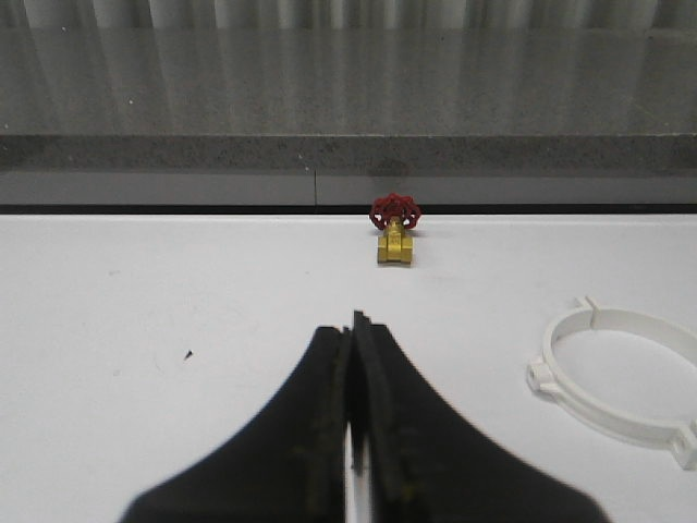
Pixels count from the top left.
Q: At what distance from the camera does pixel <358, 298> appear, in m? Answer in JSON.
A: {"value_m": 0.478}
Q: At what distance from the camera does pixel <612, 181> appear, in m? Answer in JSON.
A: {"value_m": 0.588}
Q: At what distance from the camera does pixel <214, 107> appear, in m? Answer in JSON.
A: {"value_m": 0.637}
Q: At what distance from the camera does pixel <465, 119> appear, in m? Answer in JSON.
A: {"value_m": 0.593}
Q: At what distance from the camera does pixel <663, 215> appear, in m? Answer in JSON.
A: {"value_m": 0.599}
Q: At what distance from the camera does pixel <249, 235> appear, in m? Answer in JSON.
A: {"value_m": 0.573}
